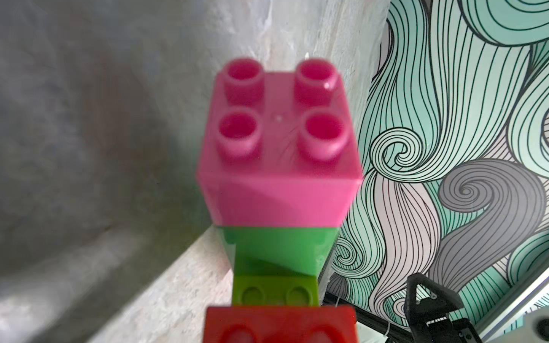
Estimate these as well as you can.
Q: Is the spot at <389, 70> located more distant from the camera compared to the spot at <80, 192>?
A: yes
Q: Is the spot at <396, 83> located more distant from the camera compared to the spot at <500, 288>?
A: no
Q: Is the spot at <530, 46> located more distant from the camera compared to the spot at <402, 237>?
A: no
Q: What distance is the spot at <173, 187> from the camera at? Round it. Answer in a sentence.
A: The distance from the camera to the spot at <173, 187> is 3 inches.
